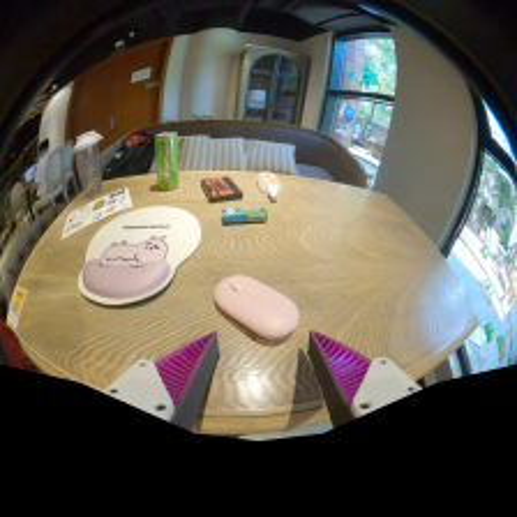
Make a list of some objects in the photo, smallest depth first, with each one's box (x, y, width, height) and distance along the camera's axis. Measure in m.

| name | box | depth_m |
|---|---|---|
| pink computer mouse | [215, 275, 85, 64] | 0.221 |
| mouse pad | [78, 205, 123, 100] | 0.272 |
| blue green battery pack | [222, 208, 46, 16] | 0.355 |
| green can | [155, 132, 23, 60] | 0.373 |
| black backpack | [104, 138, 51, 42] | 1.036 |
| striped cushion | [180, 136, 35, 35] | 1.081 |
| striped cushion | [210, 138, 37, 33] | 1.125 |
| striped cushion | [245, 141, 53, 34] | 1.155 |

